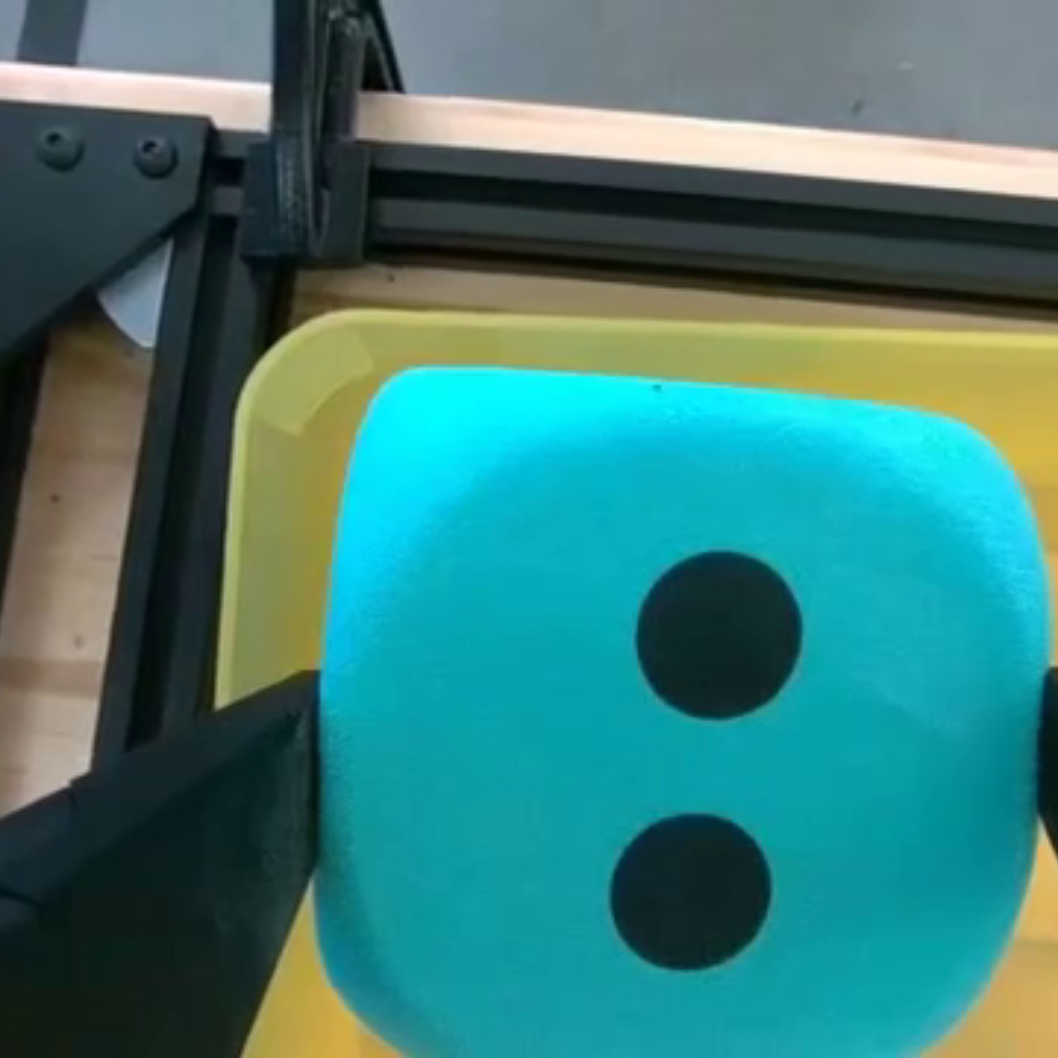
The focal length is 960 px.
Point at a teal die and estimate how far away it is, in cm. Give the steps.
Location: (677, 706)
Edge pixels: (324, 710), (1035, 721)
Apparent span = √((1035 − 324)² + (721 − 710)²) = 711 px
Actual span ≈ 7.4 cm
Distance = focal length × actual span / apparent span = 960 × 7.4 / 711 = 10.0 cm
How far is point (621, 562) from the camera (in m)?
0.097
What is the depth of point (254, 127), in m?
0.212
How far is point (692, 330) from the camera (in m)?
0.147
